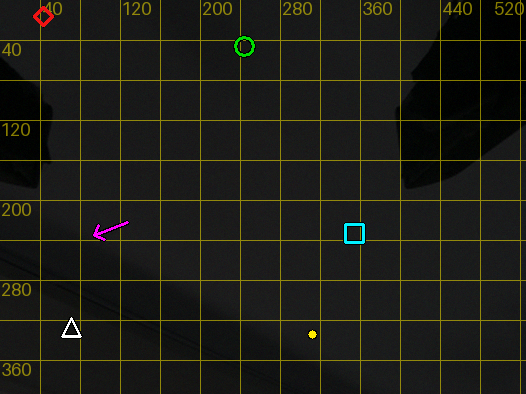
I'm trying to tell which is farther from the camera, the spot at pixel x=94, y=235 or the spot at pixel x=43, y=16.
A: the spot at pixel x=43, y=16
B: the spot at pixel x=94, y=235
B
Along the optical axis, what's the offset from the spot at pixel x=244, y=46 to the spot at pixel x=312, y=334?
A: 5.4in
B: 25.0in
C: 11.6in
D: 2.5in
A
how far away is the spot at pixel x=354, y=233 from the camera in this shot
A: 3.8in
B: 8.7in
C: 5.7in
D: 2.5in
B
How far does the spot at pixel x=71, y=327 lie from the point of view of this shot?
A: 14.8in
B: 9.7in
B
